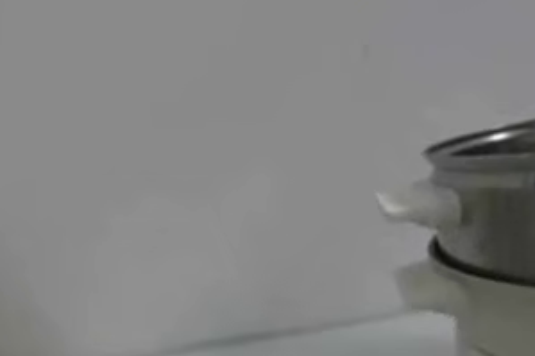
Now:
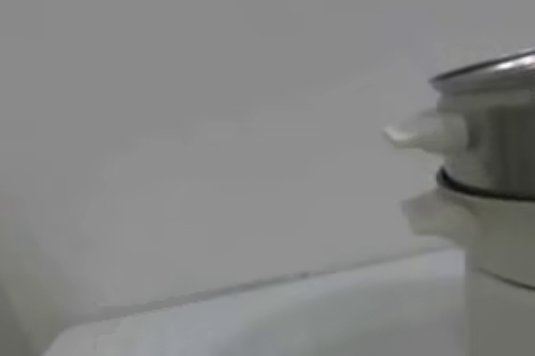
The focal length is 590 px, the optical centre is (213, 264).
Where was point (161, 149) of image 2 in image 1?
[154, 200]
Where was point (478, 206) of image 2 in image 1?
[471, 283]
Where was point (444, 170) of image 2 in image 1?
[437, 242]
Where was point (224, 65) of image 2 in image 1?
[219, 120]
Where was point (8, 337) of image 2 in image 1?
out of view
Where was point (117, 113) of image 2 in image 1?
[110, 163]
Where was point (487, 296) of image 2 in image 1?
out of view
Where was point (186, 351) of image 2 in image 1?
out of view
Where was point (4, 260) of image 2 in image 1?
out of view
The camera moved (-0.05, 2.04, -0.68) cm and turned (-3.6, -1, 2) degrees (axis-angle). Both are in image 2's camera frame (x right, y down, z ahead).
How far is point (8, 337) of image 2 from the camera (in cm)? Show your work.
In image 1: out of view, so can't triangulate
Depth by eye ≈ 78.4 cm
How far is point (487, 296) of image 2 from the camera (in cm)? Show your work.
In image 1: out of view, so can't triangulate
Depth by eye ≈ 39.2 cm
